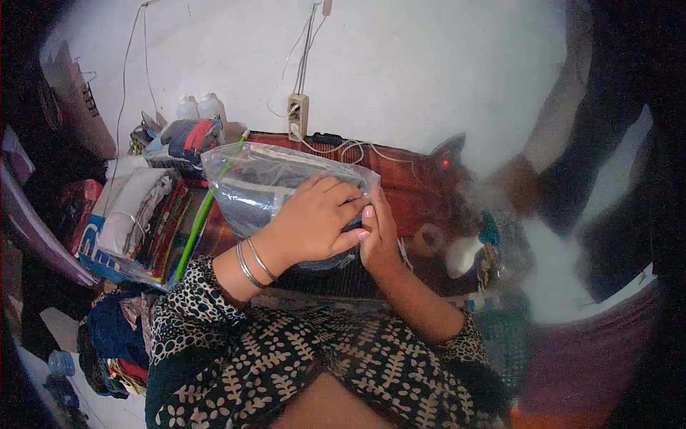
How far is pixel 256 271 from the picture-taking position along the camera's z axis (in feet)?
0.829

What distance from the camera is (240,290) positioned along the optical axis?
0.257 metres

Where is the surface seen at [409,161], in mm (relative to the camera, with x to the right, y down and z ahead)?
(319, -255, 831)

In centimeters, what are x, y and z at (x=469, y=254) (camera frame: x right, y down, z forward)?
(38.8, 8.6, 52.1)

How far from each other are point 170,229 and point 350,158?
0.662 metres

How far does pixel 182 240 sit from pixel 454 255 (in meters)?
0.811

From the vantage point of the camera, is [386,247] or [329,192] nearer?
[329,192]

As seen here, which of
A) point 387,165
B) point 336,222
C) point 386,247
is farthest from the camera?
point 387,165

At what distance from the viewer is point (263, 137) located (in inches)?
32.42

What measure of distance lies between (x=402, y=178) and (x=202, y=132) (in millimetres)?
700

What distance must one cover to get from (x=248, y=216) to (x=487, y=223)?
65.8 centimetres

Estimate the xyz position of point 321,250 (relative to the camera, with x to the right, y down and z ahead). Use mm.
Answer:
(-12, 32, 265)

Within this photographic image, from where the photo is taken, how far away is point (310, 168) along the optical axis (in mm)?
336

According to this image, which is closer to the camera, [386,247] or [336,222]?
[336,222]

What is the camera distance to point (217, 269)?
25.7 centimetres

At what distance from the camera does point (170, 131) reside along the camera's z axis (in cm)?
51.8

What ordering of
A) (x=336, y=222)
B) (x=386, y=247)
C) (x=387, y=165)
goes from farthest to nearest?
(x=387, y=165), (x=386, y=247), (x=336, y=222)

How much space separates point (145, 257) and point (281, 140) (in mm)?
639

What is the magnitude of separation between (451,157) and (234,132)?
0.871 m

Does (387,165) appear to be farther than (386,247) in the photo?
Yes

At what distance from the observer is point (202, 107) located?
0.658 m

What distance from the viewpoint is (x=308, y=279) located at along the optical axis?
0.538 metres

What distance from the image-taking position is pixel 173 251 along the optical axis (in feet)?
1.719
